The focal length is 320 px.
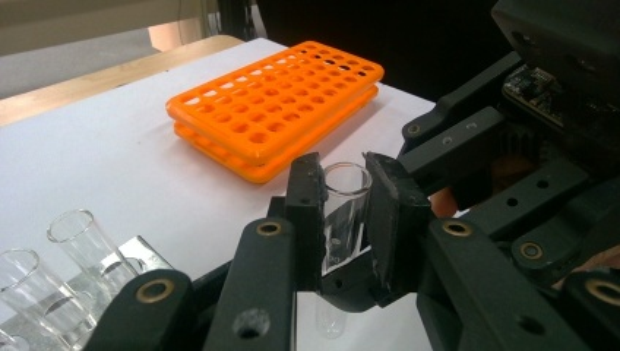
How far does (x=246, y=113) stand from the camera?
29.5cm

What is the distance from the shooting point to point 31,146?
0.998 feet

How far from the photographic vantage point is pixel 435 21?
92.0cm

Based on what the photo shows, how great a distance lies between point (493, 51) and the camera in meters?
0.845

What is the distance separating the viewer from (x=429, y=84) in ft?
3.341

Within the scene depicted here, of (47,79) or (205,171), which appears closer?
(205,171)

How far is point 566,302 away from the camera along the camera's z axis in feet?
0.188

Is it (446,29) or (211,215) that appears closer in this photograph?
(211,215)

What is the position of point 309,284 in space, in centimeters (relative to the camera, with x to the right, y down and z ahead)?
(0.0, 3.0, 8.5)

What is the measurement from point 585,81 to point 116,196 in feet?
1.010

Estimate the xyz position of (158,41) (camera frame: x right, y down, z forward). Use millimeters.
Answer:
(-958, -851, 2014)

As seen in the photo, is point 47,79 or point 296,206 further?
point 47,79

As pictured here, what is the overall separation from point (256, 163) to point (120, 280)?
0.144 m

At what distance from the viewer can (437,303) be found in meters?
0.071

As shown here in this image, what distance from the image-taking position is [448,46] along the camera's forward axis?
92.9 cm

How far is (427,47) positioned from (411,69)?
0.290ft

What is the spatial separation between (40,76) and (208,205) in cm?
205.1
